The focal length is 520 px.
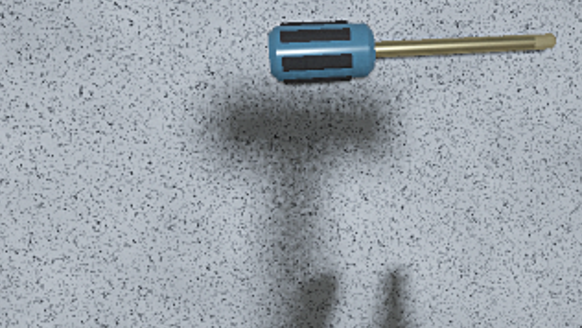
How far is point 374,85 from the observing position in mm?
235

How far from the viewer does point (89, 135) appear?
24.1 centimetres

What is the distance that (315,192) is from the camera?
24.5 cm

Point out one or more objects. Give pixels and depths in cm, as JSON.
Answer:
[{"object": "screwdriver", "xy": [358, 48], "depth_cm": 20.8}]

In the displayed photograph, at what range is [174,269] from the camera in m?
0.253

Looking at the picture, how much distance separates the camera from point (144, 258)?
0.252m

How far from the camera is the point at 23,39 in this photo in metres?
0.234

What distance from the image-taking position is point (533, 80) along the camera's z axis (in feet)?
0.763
